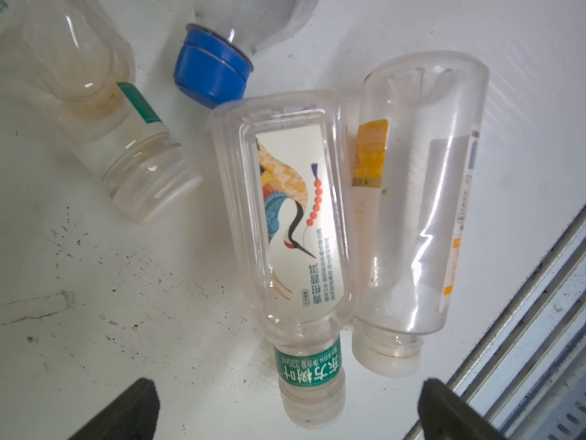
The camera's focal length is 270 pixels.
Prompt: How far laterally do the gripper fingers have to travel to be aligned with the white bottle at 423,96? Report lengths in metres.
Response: About 0.058 m right, I think.

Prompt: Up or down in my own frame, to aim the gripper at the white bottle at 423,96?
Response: It's up in the gripper's frame.

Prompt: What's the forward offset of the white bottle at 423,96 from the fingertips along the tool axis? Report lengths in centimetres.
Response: Still 6.9 cm.

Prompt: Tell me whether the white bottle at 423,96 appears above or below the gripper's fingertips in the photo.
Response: The white bottle at 423,96 appears above the gripper's fingertips in the photo.

